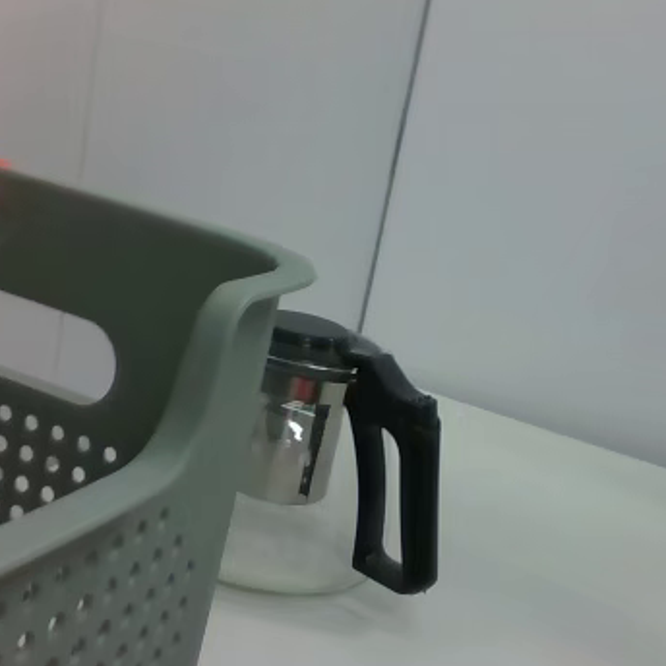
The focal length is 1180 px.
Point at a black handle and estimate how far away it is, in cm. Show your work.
Location: (382, 401)
Opposite edges: (389, 354), (400, 594)
Span in pixels = √((400 - 389)² + (594 - 354)²) = 240 px
True span ≈ 11.1 cm
Distance = focal length × true span / span in pixels = 1180 × 11.1 / 240 = 54.6 cm
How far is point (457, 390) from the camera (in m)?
0.975
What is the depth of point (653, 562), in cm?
71.0
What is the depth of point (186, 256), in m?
0.333
